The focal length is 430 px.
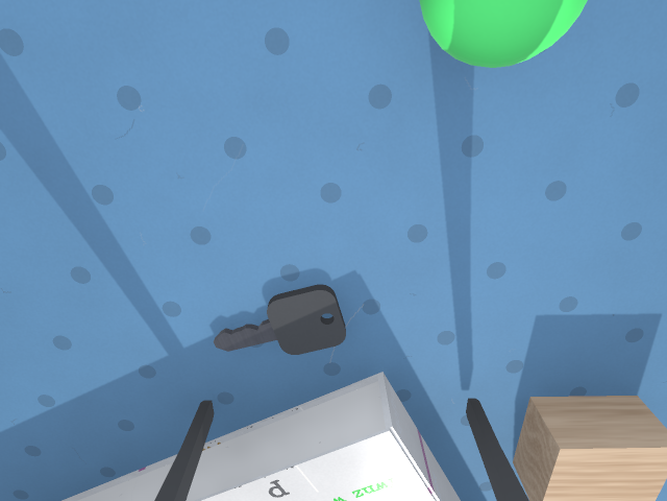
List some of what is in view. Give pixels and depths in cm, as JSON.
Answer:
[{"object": "key", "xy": [293, 324], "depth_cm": 12.6}, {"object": "block", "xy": [591, 449], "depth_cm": 12.6}]

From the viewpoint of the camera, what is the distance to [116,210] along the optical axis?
0.113 meters

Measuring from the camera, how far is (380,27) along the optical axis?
95 mm

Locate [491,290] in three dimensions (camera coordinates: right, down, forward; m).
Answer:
(0.047, 0.012, 0.126)

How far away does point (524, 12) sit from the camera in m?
0.068

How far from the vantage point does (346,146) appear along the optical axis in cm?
10.6

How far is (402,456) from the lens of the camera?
4.83 inches

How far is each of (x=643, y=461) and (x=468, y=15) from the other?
0.453 feet

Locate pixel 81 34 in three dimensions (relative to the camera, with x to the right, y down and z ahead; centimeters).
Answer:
(-5.6, -4.8, 9.5)

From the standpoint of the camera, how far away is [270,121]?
0.103m

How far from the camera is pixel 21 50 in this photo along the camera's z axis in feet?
0.314

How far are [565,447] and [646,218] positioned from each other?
0.229 ft

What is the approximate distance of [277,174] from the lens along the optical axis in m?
0.109
